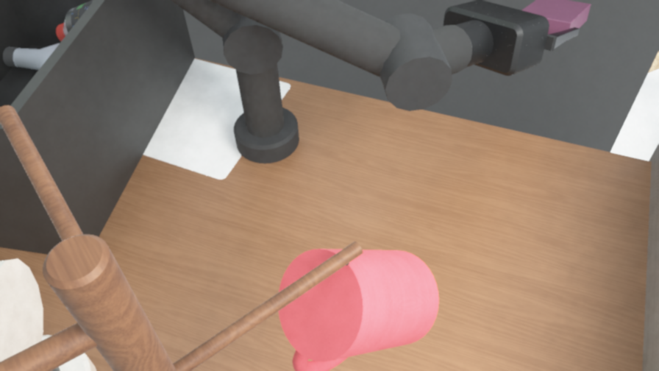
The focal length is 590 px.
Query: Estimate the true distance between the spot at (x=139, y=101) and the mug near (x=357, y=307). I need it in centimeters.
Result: Measured point to point, the spot at (x=139, y=101) and the mug near (x=357, y=307) are 57.2 cm apart.
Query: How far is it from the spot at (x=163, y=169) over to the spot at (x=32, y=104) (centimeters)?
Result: Between the spot at (x=163, y=169) and the spot at (x=32, y=104), the distance is 24.4 cm.
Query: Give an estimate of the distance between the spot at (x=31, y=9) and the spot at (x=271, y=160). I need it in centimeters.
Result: The distance from the spot at (x=31, y=9) to the spot at (x=271, y=160) is 48.5 cm.
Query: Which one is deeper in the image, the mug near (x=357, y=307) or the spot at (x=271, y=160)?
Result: Depth comparison of the spot at (x=271, y=160) and the mug near (x=357, y=307): the farther is the spot at (x=271, y=160).
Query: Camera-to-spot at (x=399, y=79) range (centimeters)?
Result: The spot at (x=399, y=79) lies at roughly 57.3 cm from the camera.
